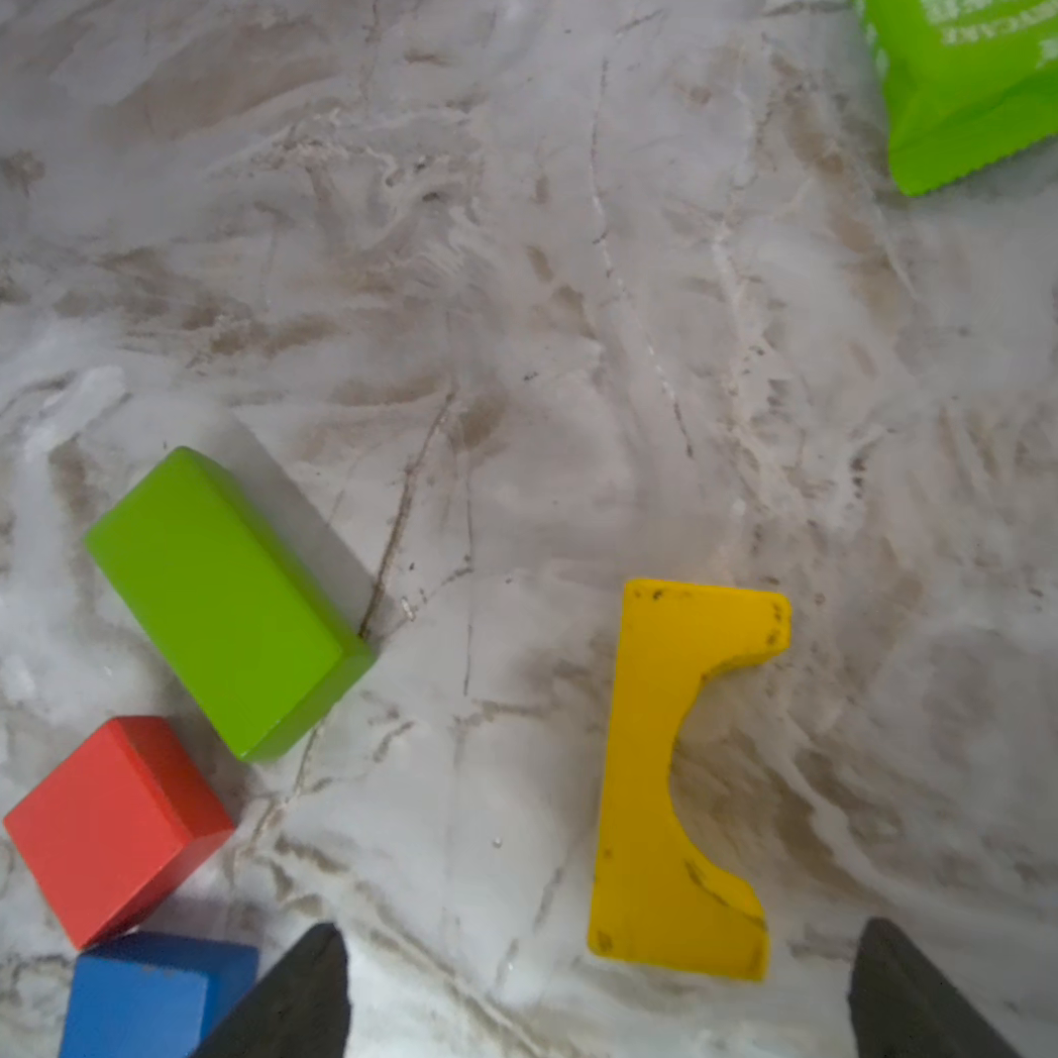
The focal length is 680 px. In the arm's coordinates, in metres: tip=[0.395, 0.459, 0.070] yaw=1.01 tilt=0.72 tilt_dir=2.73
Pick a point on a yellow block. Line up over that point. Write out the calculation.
Yellow block: at (672, 914)
Going straight down, the gripper lands at: (606, 929)
Offset right in the picture: about 0.010 m
Offset up in the picture: about 0.003 m
Picture right, in the arm's axes = (cos(yaw), sin(yaw)) = (cos(1.01), sin(1.01)) = (0.532, 0.847)
Picture up, in the arm's axes = (-sin(yaw), cos(yaw)) = (-0.847, 0.532)
Move = offset right * picture right + offset up * picture up = 0.010 * (0.532, 0.847) + 0.003 * (-0.847, 0.532) = (0.003, 0.010) m
Goal = tip + move = (0.395, 0.459) + (0.003, 0.010) = (0.398, 0.469) m
Distance to move = sqrt(0.003^2 + 0.010^2) = 0.010 m
Lined up before the move (within 0.02 m)? 0.010 < 0.02, so yes
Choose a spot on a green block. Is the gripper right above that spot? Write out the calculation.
Green block: at (262, 648)
Going straight down, the gripper lands at: (606, 929)
Offset right in the picture: about -0.071 m
Offset up in the picture: about 0.045 m
Picture right, in the arm's axes = (cos(yaw), sin(yaw)) = (cos(1.01), sin(1.01)) = (0.532, 0.847)
Picture up, in the arm's axes = (-sin(yaw), cos(yaw)) = (-0.847, 0.532)
Move = offset right * picture right + offset up * picture up = -0.071 * (0.532, 0.847) + 0.045 * (-0.847, 0.532) = (-0.076, -0.036) m
Goal = tip + move = (0.395, 0.459) + (-0.076, -0.036) = (0.319, 0.423) m
Distance to move = sqrt((-0.076)^2 + (-0.036)^2) = 0.084 m
Lined up (within 0.02 m)? 0.084 >= 0.02, so no
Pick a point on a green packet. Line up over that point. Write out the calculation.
Green packet: at (1002, 60)
Going straight down, the gripper lands at: (606, 929)
Offset right in the picture: about 0.085 m
Offset up in the picture: about 0.158 m
Picture right, in the arm's axes = (cos(yaw), sin(yaw)) = (cos(1.01), sin(1.01)) = (0.532, 0.847)
Picture up, in the arm's axes = (-sin(yaw), cos(yaw)) = (-0.847, 0.532)
Move = offset right * picture right + offset up * picture up = 0.085 * (0.532, 0.847) + 0.158 * (-0.847, 0.532) = (-0.089, 0.156) m
Goal = tip + move = (0.395, 0.459) + (-0.089, 0.156) = (0.306, 0.615) m
Distance to move = sqrt((-0.089)^2 + 0.156^2) = 0.180 m
Lined up before the move (within 0.02 m)? 0.180 >= 0.02, so no
